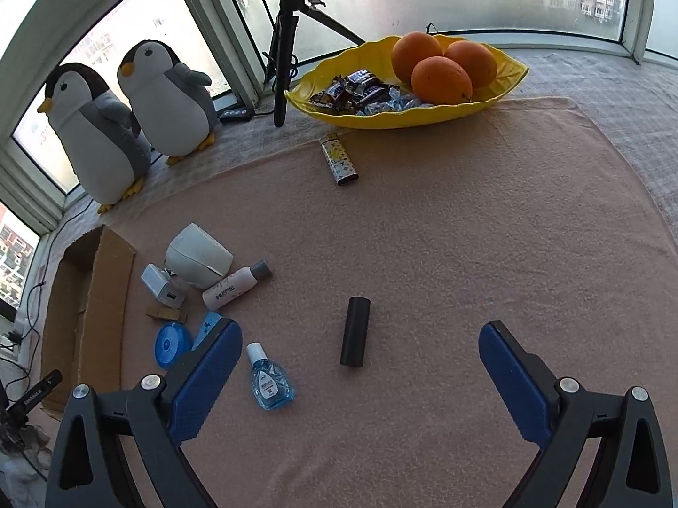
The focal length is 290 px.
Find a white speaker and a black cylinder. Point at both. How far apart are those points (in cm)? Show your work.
White speaker: pixel (199, 256), depth: about 22.6 cm
Black cylinder: pixel (356, 332), depth: about 20.2 cm
Gap across the image: about 14.6 cm
Depth gap = 22.6 - 20.2 = 2.4 cm
Total distance = sqrt(gap across the image^2 + depth gap^2) = sqrt(14.6^2 + 2.4^2) = 14.8 cm
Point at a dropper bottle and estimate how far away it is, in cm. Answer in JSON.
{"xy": [269, 385], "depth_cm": 18.8}
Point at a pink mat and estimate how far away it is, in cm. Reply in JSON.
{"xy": [452, 218], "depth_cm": 24.8}
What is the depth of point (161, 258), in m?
0.302
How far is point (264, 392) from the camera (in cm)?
18.6
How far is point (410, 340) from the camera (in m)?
0.203
